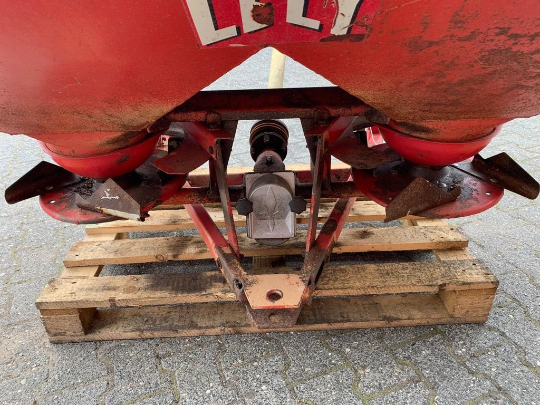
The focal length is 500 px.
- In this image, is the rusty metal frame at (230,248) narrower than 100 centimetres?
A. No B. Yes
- B
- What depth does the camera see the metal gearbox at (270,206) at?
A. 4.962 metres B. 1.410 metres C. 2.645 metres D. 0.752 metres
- B
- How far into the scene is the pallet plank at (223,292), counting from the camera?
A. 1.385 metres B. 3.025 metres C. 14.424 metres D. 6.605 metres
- A
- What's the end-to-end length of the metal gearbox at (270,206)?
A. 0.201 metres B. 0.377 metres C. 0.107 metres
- A
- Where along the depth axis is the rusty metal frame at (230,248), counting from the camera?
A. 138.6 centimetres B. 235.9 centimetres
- A
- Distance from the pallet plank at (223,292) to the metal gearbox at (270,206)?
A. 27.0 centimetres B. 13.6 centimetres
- A
